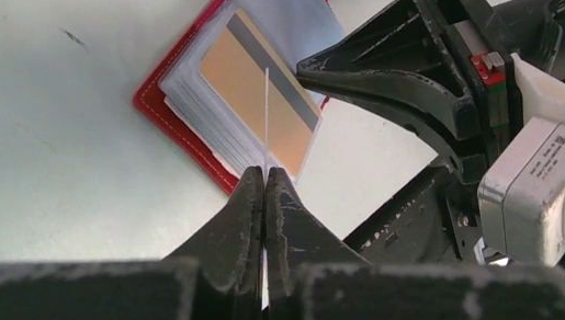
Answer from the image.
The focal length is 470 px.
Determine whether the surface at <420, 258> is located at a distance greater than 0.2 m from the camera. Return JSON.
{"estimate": true}

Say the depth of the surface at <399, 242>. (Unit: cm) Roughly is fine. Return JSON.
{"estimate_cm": 38}

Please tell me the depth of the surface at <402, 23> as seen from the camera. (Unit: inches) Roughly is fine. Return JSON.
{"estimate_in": 10}

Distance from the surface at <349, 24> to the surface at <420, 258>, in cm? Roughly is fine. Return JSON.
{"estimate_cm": 20}

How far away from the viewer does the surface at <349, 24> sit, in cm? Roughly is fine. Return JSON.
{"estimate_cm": 35}

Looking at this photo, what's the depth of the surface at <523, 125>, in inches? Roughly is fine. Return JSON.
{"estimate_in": 7}

